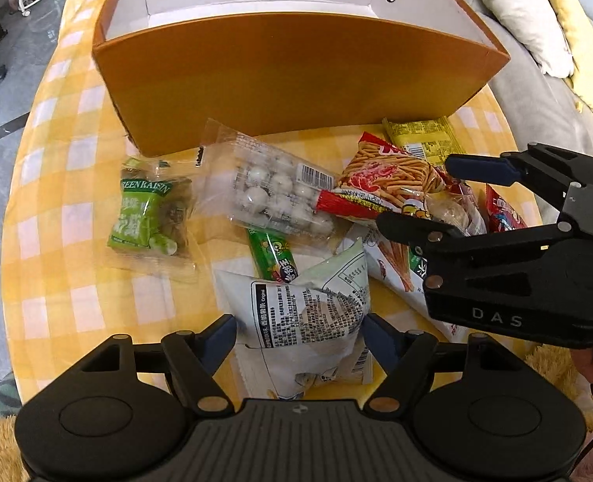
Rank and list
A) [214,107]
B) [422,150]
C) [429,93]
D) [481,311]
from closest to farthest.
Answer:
[481,311], [214,107], [429,93], [422,150]

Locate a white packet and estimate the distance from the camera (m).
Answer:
[310,317], 0.139 m

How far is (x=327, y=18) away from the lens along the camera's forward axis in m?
0.116

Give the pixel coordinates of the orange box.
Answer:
(291, 82)

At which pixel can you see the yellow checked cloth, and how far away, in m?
(64, 223), 0.169 m

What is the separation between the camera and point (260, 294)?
0.144m

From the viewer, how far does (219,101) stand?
163 mm

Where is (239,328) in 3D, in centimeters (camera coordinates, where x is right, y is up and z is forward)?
(-3.0, -4.6, 14.8)

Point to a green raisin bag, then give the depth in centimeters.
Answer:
[150, 215], 15.3 centimeters

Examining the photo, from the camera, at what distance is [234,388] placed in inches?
6.81

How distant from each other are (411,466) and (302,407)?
29 millimetres

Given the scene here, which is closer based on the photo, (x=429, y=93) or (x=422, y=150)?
(x=429, y=93)

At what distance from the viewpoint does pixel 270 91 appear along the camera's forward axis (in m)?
0.167

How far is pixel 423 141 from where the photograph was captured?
233mm

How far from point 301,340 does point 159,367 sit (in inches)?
2.76

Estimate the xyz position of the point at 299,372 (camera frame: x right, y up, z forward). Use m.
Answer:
(0.001, -0.066, 0.137)

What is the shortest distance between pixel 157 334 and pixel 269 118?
0.552ft

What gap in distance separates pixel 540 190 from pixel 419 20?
0.246 m

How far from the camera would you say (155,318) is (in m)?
0.173

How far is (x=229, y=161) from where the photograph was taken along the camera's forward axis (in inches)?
6.60

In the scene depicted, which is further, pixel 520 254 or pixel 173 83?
pixel 173 83
